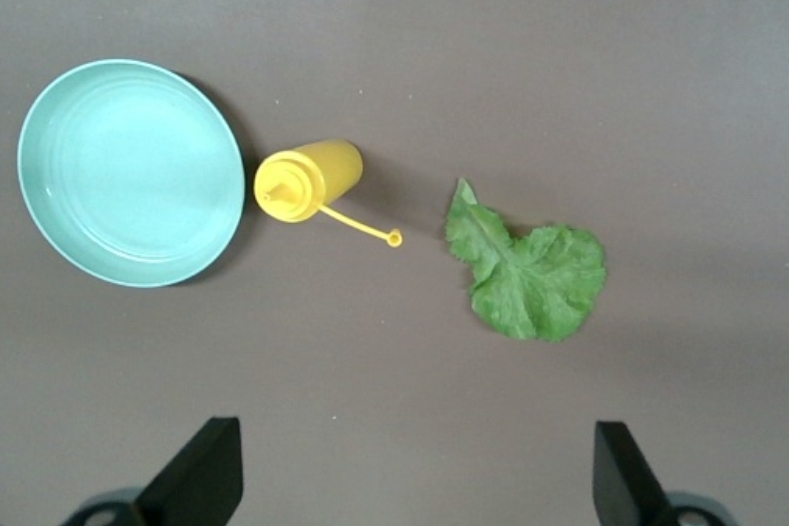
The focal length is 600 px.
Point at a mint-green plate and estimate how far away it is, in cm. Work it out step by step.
Location: (129, 171)
Edges: (17, 173), (245, 173)
Span in the image = 245 - 17 = 228 px
Real span ≈ 19.9 cm
Depth = focal length · real span / span in the image = 600 · 19.9 / 228 = 52.4 cm
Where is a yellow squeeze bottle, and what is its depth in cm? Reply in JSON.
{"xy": [307, 182], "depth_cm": 38.8}
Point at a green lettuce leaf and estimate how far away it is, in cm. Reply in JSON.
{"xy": [529, 277], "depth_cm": 53.9}
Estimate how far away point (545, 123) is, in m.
0.523
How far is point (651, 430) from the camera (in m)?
0.579
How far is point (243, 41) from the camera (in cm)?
51.6
